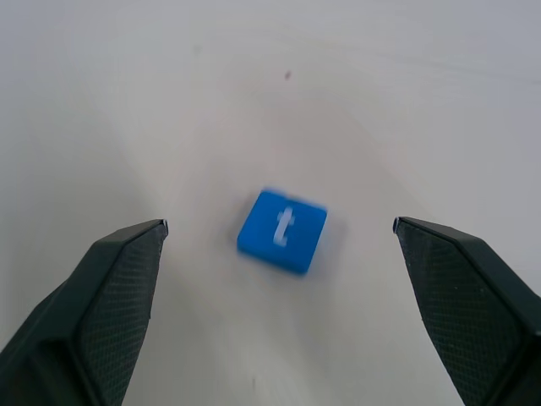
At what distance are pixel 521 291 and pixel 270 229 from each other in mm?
91

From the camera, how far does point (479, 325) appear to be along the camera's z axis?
6.4 centimetres

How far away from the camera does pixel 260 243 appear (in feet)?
0.451

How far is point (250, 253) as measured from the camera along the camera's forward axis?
0.140 metres

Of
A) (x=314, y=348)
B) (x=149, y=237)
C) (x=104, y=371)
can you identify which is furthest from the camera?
(x=314, y=348)

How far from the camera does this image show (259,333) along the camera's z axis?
12.5cm

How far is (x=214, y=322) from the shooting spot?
0.409 feet

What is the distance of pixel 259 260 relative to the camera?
0.142 m

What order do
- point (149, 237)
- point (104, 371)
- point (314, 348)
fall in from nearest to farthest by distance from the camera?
point (104, 371) → point (149, 237) → point (314, 348)

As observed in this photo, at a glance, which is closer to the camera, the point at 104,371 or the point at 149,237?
the point at 104,371

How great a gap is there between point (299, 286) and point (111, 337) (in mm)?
84

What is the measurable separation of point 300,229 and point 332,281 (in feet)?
0.081

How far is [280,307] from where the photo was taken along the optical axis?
0.131m

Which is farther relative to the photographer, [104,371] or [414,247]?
[414,247]

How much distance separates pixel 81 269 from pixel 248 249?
7.8 centimetres

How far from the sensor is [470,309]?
0.067m

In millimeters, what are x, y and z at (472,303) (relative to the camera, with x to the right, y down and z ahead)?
(41, 20, 66)

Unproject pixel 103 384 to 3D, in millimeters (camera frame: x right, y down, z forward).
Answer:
(-31, 34, 62)

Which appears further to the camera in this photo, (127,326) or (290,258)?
(290,258)

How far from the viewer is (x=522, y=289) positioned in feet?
0.204

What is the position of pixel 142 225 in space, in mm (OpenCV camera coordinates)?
(-35, 6, 94)

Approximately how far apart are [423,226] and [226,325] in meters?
0.078
